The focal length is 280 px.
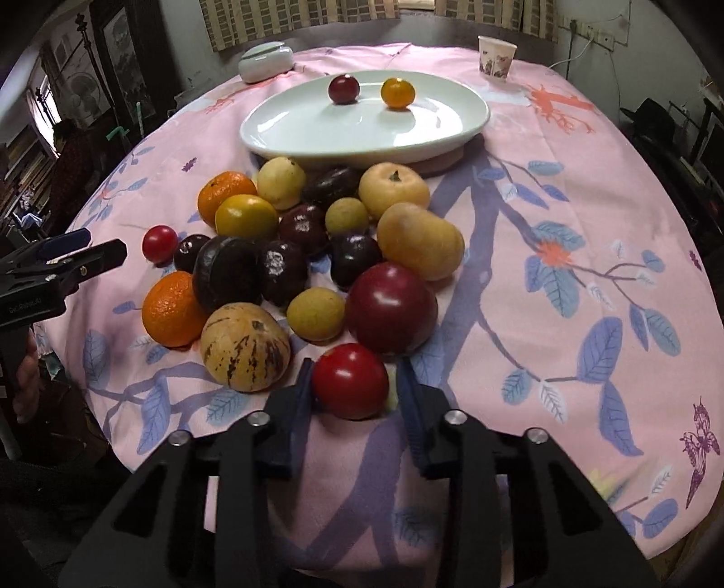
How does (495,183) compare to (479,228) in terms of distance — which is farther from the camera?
(495,183)

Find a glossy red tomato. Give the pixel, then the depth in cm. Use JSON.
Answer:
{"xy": [349, 381], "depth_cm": 10.0}

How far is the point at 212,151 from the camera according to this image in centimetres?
28.7

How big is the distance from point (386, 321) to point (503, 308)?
71 mm

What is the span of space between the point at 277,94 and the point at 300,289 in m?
0.300

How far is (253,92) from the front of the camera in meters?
0.416

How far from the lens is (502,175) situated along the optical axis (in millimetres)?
195

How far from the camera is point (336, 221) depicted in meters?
0.159

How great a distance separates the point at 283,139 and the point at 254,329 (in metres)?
0.230

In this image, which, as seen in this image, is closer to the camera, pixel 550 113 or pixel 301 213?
pixel 301 213

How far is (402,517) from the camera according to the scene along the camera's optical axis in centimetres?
7.4

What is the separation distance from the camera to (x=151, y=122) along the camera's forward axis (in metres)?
1.100

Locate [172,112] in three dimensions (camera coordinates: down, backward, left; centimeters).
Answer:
(-100.4, -101.4, 101.3)

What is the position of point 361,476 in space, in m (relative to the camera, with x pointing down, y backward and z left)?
(0.065, -0.085, -0.001)

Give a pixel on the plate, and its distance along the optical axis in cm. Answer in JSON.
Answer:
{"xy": [289, 140], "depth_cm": 24.9}

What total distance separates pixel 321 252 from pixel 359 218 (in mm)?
31

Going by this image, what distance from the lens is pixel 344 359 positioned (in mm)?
104

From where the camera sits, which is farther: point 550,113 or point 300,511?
point 550,113

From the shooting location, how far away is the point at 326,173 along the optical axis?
175 millimetres
